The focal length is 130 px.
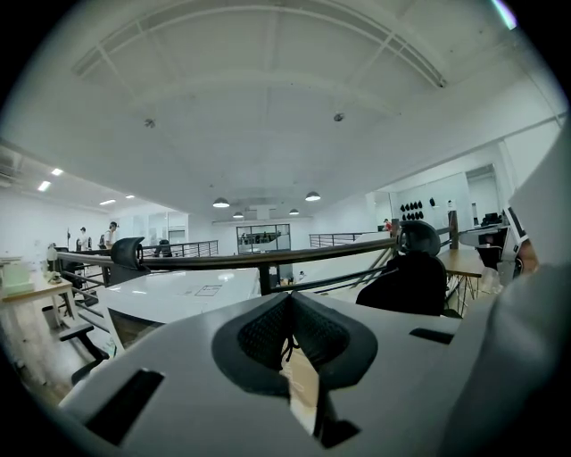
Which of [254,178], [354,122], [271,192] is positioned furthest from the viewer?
[271,192]

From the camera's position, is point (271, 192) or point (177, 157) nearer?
point (177, 157)

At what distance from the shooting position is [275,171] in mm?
4070

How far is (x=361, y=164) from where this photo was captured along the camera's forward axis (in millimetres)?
3209

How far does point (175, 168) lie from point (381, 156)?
196.68 inches

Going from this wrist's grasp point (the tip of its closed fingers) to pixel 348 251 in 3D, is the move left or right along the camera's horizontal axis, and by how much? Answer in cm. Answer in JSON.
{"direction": "right", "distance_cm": 41.8}

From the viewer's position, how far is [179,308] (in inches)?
7.40

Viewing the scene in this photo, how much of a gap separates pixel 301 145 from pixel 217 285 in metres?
3.530

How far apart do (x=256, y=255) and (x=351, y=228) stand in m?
4.367

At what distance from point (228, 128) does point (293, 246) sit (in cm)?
595.1

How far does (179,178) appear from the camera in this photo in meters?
2.918

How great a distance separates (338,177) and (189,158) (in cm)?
438.3

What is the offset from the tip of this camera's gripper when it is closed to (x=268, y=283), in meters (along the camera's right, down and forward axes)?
(-0.121, 0.285, 0.666)

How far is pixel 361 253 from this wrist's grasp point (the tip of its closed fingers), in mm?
981

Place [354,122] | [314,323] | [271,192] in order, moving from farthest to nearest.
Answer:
[271,192] → [354,122] → [314,323]

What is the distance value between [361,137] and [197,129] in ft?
12.047

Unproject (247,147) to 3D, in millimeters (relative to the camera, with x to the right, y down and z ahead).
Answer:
(-952, -1935, 2922)

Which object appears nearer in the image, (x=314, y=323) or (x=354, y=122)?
(x=314, y=323)

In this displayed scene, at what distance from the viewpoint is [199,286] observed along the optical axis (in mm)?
314

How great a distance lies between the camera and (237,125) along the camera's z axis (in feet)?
7.357

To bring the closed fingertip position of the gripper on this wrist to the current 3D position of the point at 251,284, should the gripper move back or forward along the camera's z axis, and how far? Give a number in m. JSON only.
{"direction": "forward", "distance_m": 0.221}

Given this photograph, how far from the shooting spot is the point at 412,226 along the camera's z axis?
0.494 metres

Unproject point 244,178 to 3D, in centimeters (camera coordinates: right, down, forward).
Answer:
(-138.4, -160.3, 420.0)

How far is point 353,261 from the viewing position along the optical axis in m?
2.606

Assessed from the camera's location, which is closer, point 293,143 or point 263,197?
point 293,143

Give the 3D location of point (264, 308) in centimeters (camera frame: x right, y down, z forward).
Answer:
(-1.5, 5.3, 8.0)

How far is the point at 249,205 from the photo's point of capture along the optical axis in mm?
5927
